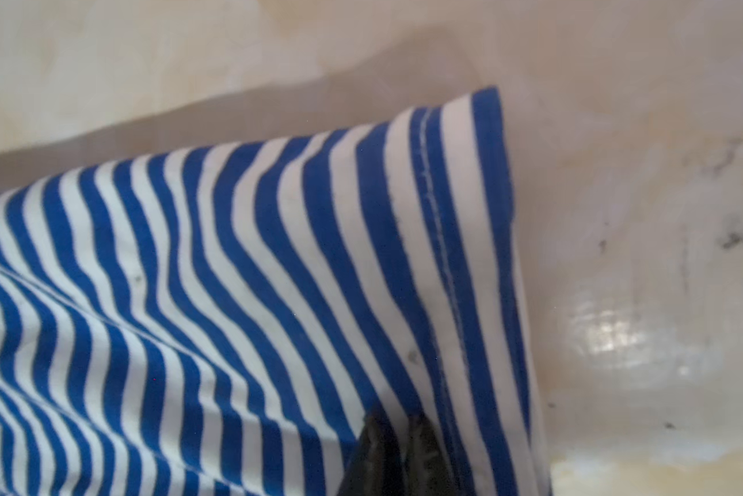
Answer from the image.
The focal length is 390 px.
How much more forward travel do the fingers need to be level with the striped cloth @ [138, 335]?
About 0.018 m
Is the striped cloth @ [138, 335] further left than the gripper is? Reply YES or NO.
YES
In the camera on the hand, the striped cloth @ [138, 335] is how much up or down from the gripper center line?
Up 0.016 m
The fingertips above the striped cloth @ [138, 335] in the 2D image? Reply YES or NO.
NO
